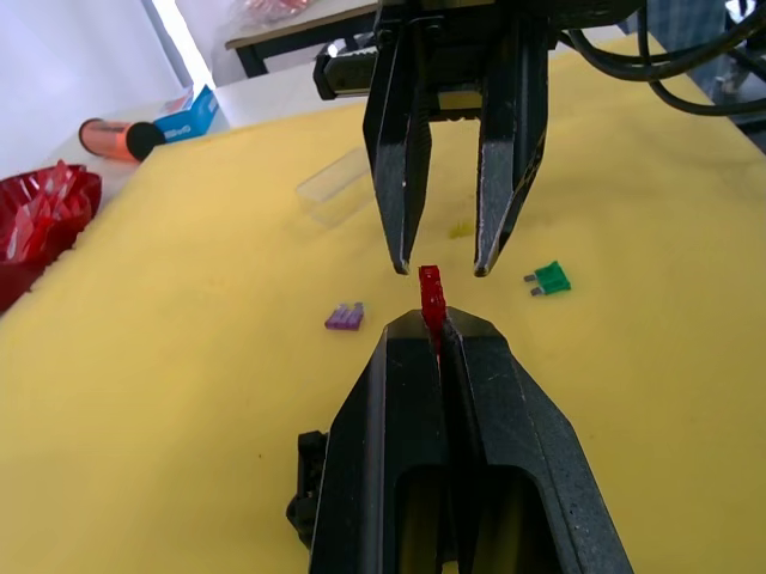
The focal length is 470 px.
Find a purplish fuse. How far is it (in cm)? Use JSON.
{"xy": [345, 318], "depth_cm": 24.7}
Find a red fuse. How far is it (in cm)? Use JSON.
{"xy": [431, 293], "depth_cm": 9.5}
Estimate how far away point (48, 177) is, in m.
0.49
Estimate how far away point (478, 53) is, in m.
0.14
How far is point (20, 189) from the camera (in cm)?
49.4
